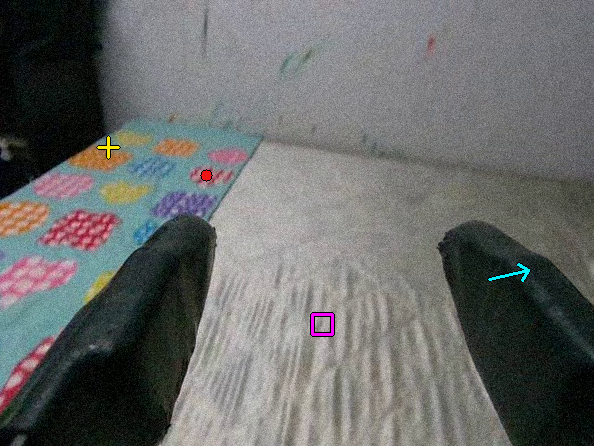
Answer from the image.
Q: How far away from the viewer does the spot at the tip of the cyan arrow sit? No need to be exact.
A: 3 inches
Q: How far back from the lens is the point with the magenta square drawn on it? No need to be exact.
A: 25 inches
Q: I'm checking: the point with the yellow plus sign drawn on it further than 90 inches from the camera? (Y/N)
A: N
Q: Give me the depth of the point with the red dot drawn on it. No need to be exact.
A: 43 inches
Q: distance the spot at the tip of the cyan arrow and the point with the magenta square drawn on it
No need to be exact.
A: 24 inches
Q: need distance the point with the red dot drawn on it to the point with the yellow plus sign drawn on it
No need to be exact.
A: 14 inches
